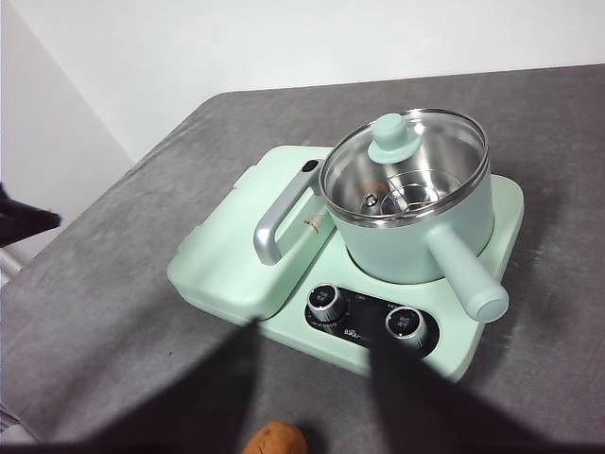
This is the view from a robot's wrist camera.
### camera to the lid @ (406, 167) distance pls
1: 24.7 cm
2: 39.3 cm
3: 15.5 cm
2: 39.3 cm

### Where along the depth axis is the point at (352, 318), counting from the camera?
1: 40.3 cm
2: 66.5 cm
1: 40.3 cm

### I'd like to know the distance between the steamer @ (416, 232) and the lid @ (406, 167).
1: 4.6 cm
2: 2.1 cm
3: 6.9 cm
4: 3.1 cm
3: 6.9 cm

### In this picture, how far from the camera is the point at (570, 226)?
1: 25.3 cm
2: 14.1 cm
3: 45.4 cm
3: 45.4 cm

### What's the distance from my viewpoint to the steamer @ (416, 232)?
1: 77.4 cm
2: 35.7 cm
2: 35.7 cm

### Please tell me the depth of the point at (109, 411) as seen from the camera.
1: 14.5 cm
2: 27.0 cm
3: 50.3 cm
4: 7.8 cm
3: 50.3 cm

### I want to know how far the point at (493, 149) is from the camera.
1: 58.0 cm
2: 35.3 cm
1: 58.0 cm

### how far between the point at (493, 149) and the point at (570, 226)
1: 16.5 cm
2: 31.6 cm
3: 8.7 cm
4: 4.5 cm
1: 16.5 cm

